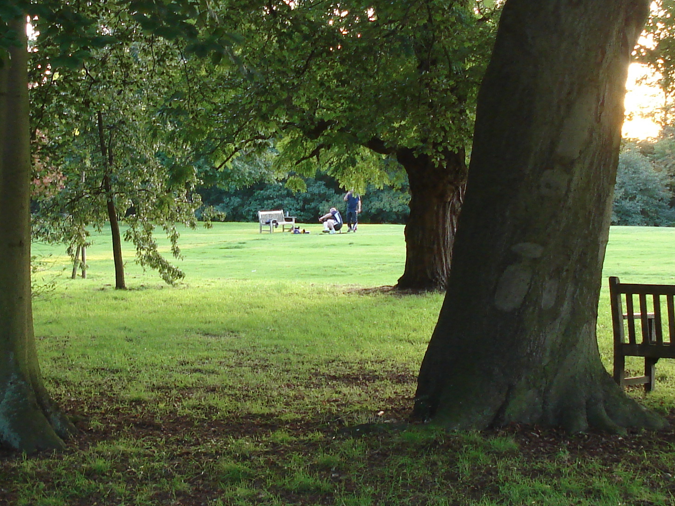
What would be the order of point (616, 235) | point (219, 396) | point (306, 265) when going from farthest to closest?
point (616, 235) > point (306, 265) > point (219, 396)

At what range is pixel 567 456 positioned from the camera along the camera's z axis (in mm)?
5896

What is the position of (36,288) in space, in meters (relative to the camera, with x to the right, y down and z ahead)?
(-5.98, 0.70, 18.31)

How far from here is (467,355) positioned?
6.66 m

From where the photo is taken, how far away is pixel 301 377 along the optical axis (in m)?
9.42

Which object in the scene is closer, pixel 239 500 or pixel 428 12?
pixel 239 500

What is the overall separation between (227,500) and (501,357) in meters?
2.38

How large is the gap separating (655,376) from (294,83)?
192 inches

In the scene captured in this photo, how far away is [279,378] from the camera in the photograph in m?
9.34

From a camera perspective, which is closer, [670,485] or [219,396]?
[670,485]

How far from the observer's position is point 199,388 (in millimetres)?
8661

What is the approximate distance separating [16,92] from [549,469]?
4.19 m

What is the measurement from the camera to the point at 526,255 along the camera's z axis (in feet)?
21.5

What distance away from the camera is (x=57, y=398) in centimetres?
798

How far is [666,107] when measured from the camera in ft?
41.8

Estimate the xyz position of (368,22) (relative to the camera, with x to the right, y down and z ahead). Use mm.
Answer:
(305, -2307, 9260)

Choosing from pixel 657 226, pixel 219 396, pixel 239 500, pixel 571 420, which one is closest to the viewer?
pixel 239 500

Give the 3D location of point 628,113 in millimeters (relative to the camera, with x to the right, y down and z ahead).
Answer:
(4329, -2075, 13873)

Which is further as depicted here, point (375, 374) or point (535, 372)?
point (375, 374)

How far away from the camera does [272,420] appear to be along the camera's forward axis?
23.8 feet

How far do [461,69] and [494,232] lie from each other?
11.3 feet

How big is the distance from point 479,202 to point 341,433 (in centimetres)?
193

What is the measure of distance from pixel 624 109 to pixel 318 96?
13.7 ft
